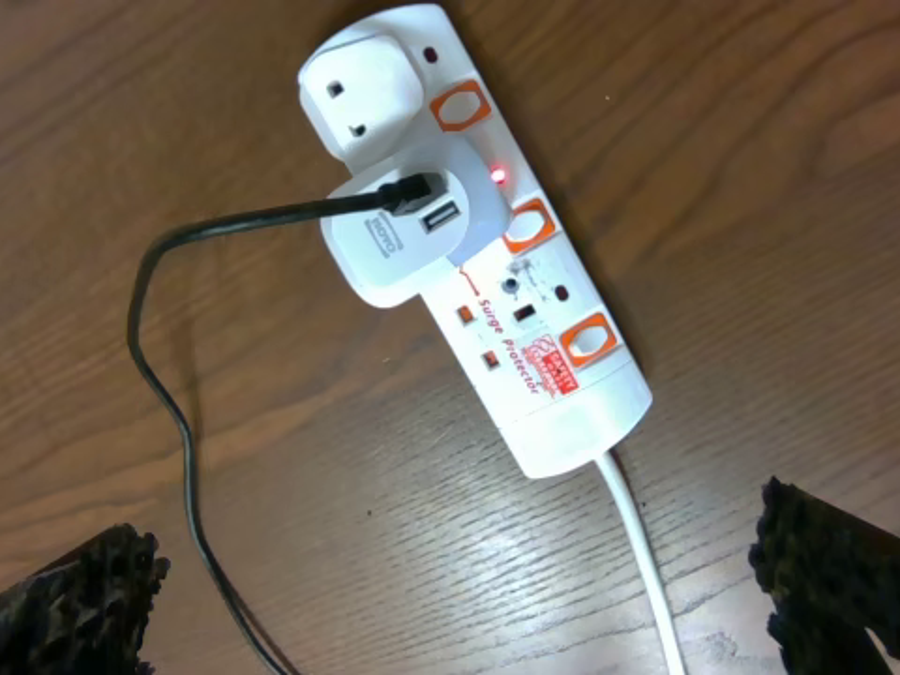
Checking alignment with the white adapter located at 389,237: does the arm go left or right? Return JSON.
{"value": "left"}
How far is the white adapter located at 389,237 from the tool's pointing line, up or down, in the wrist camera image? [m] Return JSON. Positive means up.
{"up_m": 0.01}
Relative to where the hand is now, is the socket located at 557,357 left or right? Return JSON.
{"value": "right"}
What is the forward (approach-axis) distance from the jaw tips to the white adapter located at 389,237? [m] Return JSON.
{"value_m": 0.15}
